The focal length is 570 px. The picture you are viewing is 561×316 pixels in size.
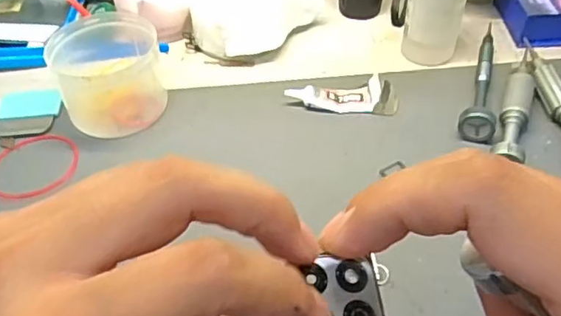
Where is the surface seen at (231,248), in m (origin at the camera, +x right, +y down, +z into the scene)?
(-0.012, 0.021, 0.133)

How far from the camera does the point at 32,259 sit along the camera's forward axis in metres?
0.129

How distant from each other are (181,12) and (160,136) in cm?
10.5

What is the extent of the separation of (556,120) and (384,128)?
9.6 centimetres

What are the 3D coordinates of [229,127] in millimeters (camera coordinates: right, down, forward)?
(-32, -19, 352)

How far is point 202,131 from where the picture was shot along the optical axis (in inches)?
13.78

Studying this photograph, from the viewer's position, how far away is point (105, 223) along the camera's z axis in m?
0.134

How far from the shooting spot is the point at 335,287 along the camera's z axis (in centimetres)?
16.8

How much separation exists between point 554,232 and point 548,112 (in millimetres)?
243

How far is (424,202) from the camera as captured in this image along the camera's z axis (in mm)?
129

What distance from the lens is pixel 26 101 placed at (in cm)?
36.1

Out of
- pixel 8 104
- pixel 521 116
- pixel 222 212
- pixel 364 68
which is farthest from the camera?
pixel 364 68

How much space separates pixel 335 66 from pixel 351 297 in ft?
0.824

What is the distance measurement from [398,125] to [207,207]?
220mm

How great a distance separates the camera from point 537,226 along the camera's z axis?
119 millimetres

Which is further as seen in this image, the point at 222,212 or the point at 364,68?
the point at 364,68

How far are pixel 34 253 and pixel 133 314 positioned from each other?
0.030 m

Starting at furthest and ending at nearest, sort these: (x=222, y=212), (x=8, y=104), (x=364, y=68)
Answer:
(x=364, y=68)
(x=8, y=104)
(x=222, y=212)

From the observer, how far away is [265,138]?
348mm

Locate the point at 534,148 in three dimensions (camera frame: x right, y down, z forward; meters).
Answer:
(0.140, -0.006, 0.325)

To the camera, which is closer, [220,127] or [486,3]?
[220,127]

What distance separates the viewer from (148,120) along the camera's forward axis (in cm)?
35.0
